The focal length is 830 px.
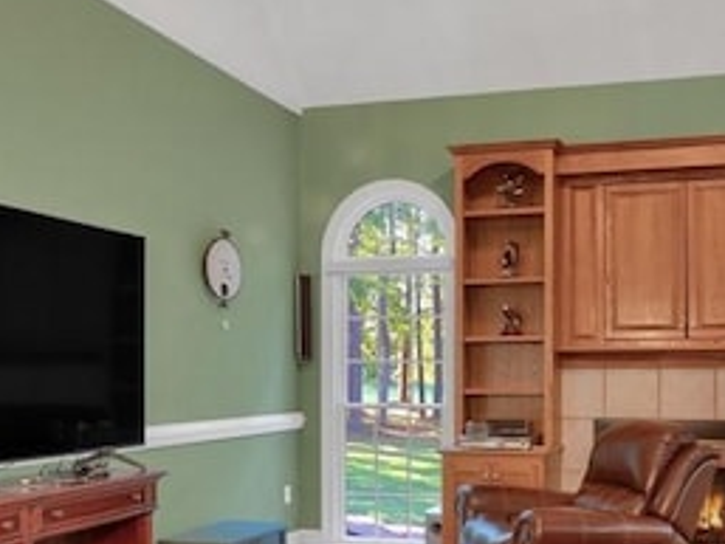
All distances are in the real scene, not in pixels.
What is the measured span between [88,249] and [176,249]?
3.60ft

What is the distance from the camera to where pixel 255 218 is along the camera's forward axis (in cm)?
558

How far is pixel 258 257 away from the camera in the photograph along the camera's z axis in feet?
18.3

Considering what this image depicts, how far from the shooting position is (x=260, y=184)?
569cm

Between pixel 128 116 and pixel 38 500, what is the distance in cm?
214

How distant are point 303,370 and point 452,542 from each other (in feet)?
5.77

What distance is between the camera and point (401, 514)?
5.62m

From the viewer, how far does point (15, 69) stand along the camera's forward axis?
4.04m

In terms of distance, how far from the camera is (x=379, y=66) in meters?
5.75

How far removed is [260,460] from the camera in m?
5.43

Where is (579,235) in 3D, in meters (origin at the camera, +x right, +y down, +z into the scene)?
(1.37, -0.23, 5.10)

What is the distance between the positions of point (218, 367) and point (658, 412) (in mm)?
2687

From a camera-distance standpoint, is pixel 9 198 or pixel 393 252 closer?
pixel 9 198

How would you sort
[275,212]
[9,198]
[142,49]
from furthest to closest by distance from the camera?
1. [275,212]
2. [142,49]
3. [9,198]

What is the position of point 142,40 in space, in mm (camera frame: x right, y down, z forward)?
(-1069, -1156, 4791)

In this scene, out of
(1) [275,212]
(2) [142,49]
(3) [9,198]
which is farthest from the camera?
(1) [275,212]

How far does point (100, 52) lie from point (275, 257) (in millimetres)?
1724

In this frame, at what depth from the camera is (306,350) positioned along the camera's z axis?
5.86m

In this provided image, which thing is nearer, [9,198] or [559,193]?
[9,198]

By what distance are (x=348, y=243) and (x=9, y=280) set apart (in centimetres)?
282

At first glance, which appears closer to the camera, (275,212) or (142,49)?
(142,49)

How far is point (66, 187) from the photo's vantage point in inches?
167

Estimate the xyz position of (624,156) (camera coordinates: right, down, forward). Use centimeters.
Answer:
(161, -70, 498)
